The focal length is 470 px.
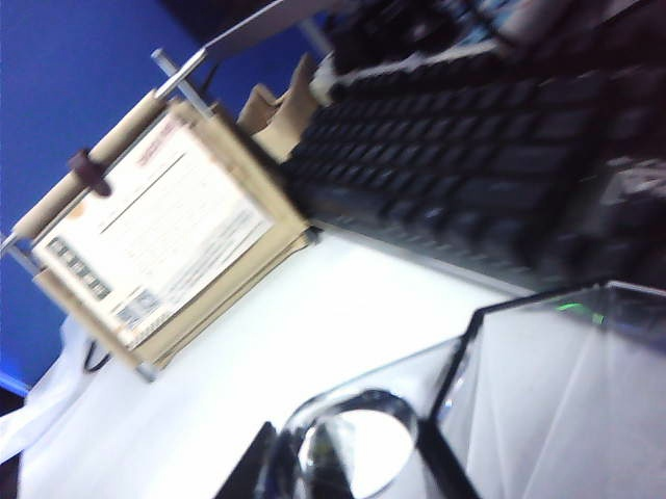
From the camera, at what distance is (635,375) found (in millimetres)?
174

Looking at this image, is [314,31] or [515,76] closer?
[515,76]

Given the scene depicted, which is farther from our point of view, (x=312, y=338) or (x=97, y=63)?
(x=97, y=63)

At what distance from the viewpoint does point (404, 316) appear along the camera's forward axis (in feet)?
0.877

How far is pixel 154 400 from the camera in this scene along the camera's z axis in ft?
1.260

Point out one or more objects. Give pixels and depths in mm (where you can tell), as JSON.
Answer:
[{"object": "cardboard box", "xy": [167, 250], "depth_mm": 374}, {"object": "clear cup", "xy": [355, 447]}, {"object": "black keyboard", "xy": [468, 135], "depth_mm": 262}]

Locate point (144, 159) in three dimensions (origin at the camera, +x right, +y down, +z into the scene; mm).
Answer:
(-147, -67, 358)

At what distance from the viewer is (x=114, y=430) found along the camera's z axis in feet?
1.291

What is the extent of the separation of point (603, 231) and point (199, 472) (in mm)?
265

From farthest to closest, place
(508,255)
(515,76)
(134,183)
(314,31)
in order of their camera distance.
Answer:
(314,31)
(134,183)
(515,76)
(508,255)

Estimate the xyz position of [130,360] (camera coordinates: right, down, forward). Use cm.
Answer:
(-17.4, 9.4, 39.7)

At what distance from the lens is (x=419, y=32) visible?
1.262 feet

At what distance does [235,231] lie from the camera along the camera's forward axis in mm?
370

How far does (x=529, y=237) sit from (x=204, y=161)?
0.249m

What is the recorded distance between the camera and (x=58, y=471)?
1.355ft

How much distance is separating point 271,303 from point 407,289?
127mm

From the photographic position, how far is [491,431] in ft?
0.636

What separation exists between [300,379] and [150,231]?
0.176 m
